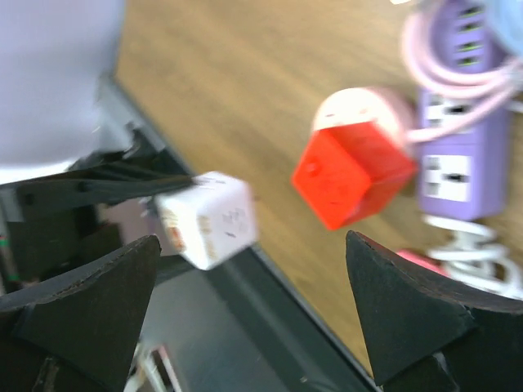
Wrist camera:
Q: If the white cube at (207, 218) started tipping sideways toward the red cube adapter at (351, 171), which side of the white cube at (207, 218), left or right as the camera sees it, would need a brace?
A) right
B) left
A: A
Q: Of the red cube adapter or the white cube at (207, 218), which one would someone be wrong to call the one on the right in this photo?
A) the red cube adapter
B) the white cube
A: B
